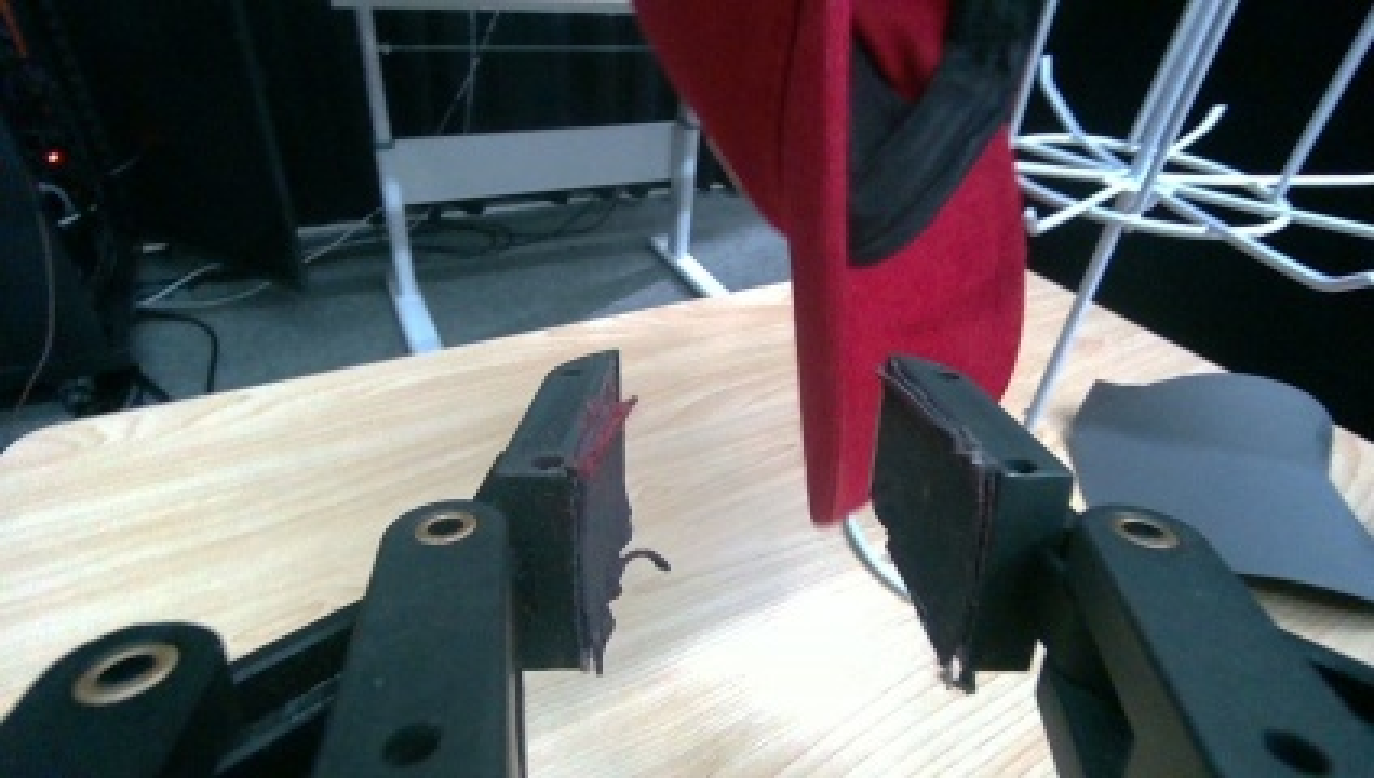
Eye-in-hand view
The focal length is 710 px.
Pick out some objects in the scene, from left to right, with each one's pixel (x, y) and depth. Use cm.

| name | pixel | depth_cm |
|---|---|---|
| white metal table frame | [419, 170] | 157.8 |
| dark gray sheet | [1242, 458] | 39.9 |

